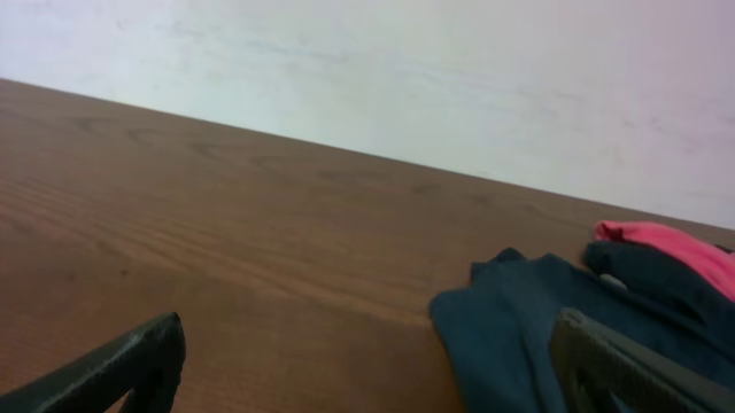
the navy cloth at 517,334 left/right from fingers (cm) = right 10.9
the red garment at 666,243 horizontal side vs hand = right
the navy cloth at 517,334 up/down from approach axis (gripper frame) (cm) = down 12.4
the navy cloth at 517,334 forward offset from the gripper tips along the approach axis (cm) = 13.3
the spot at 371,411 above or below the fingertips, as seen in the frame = below
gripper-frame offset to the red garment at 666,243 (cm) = right 30.7, down 12.1, forward 25.7
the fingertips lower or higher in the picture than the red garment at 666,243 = lower
